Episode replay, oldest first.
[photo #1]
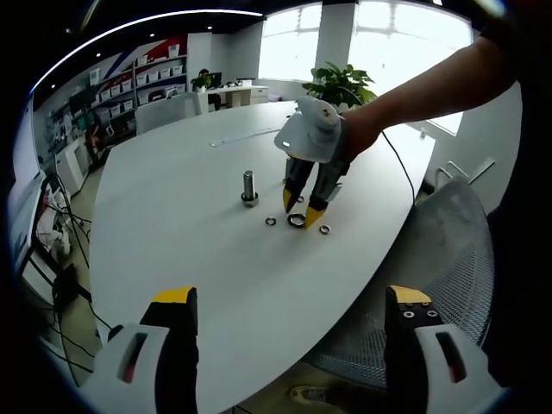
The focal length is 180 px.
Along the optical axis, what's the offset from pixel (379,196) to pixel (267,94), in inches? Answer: roughly 116.1 inches
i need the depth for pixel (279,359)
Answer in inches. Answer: roughly 6.2 inches
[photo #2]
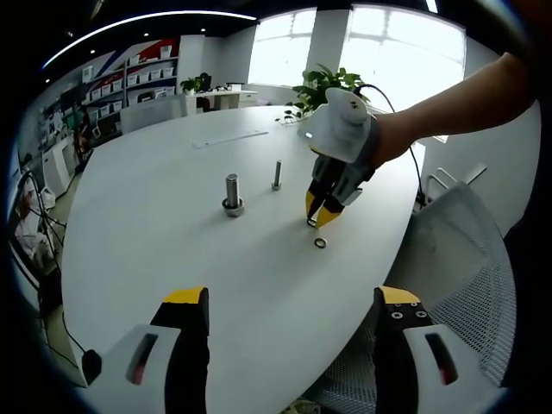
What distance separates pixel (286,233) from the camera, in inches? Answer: roughly 10.9 inches
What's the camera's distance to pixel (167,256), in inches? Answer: roughly 8.3 inches
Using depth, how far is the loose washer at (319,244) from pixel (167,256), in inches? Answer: roughly 8.8 inches
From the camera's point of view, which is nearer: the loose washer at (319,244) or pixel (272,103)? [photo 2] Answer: the loose washer at (319,244)
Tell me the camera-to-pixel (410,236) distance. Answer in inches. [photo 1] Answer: roughly 12.6 inches
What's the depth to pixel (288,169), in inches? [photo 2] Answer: roughly 17.4 inches
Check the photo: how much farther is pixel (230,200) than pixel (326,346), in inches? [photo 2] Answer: roughly 4.9 inches
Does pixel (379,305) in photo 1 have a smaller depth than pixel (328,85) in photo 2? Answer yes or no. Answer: yes
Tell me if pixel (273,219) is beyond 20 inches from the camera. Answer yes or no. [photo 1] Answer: no
